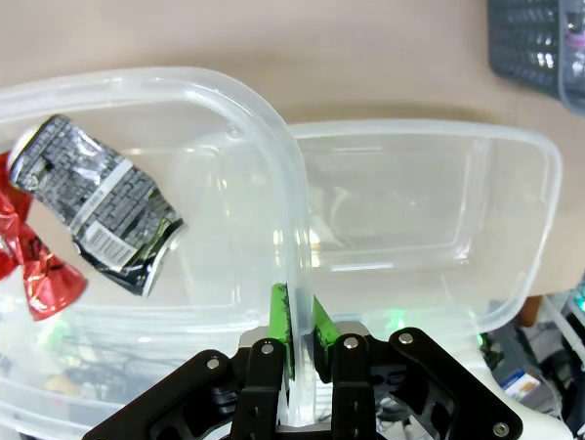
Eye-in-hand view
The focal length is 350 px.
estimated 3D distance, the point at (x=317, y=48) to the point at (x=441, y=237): 0.24 m
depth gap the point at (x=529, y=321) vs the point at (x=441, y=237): 1.17 m
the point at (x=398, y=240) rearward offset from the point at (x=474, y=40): 0.10 m
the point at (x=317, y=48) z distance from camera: 0.29 m
